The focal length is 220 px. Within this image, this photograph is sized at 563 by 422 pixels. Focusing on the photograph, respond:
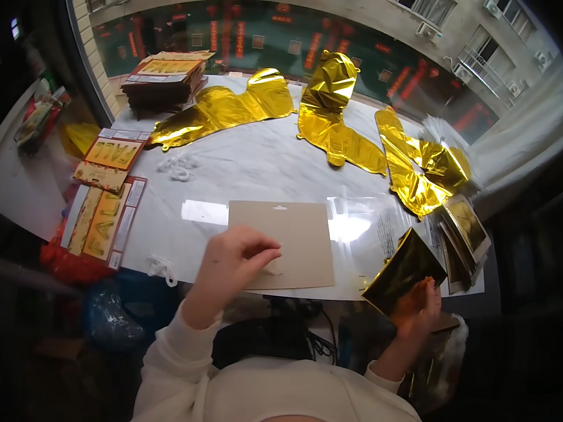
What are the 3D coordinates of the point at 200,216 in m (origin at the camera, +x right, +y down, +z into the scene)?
(-0.151, 0.008, 0.385)

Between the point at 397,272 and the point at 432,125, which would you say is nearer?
the point at 397,272

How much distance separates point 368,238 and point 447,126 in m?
0.579

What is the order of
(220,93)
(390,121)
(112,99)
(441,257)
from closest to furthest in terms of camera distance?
1. (441,257)
2. (220,93)
3. (390,121)
4. (112,99)

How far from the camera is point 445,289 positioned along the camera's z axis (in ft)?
1.346

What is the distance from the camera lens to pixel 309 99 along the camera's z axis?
552 millimetres

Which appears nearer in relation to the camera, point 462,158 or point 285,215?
point 285,215

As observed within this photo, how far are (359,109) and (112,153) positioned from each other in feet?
2.356

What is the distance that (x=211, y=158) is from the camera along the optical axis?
44.2 centimetres

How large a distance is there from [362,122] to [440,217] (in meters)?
0.358

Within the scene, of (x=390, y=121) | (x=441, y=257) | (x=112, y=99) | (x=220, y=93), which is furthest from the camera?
(x=112, y=99)

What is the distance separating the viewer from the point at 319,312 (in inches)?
19.60

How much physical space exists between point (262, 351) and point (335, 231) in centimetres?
30.3

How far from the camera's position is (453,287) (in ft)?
1.363

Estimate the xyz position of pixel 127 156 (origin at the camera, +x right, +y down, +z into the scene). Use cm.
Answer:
(-34.6, -13.0, 38.8)

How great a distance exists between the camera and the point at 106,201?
0.350 m

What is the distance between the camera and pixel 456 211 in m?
0.463

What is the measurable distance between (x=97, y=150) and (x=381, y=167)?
2.420 feet

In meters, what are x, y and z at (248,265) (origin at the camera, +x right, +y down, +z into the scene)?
(-0.041, 0.068, 0.263)

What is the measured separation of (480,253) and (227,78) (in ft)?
2.952

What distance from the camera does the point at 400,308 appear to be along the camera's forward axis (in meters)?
0.308

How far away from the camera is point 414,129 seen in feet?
2.040

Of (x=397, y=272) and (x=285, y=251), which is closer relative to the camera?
(x=397, y=272)
